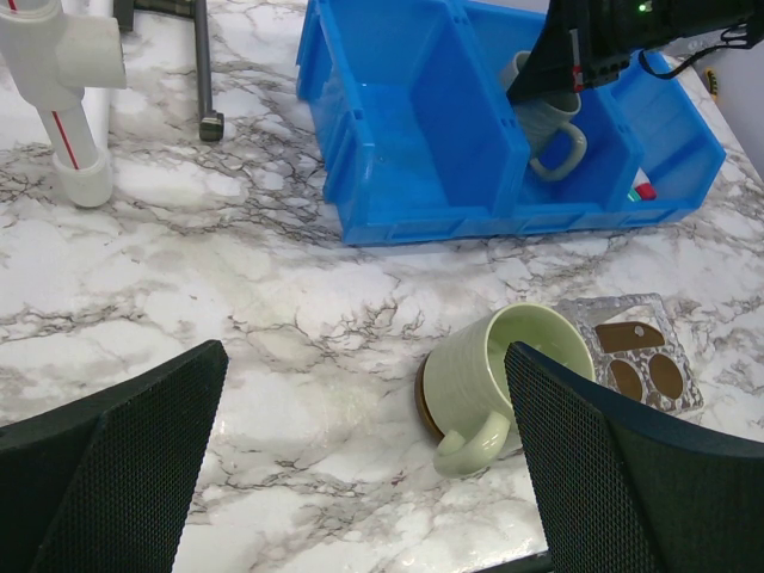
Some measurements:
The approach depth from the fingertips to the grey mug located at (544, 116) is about thirty-seven centimetres.
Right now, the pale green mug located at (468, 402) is nineteen centimetres from the gripper tips.
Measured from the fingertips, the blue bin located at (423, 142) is forty-three centimetres away.
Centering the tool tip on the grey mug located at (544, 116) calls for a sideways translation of seventeen centimetres to the right.
